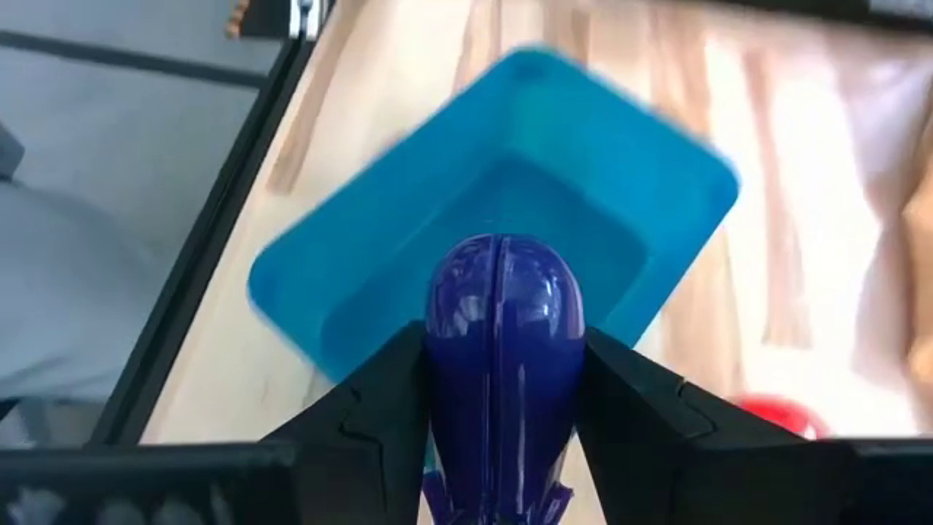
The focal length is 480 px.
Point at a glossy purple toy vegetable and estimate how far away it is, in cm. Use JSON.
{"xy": [506, 325], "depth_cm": 7.7}
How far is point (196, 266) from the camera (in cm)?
24.4
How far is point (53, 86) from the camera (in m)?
1.394
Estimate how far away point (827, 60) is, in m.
0.354
